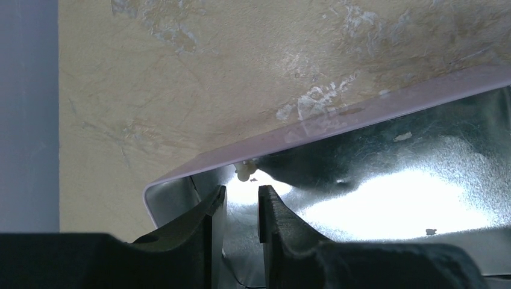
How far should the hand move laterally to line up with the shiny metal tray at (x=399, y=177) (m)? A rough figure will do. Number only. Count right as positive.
+0.09
